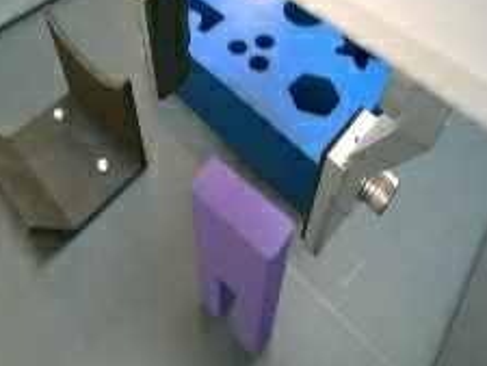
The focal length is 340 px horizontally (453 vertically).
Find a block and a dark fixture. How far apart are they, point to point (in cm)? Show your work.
Block: at (237, 260), depth ≈ 17.7 cm
Dark fixture: at (59, 141), depth ≈ 32.0 cm
Difference in the image plane ≈ 17.6 cm
Depth difference = 32.0 - 17.7 = 14.3 cm
Straight-line distance = sqrt(difference in the image plane^2 + depth difference^2) = sqrt(17.6^2 + 14.3^2) = 22.7 cm
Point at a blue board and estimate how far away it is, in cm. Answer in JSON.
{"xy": [275, 76], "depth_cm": 29.2}
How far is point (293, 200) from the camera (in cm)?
28.8
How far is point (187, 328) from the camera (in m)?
0.243
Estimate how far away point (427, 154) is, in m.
0.317
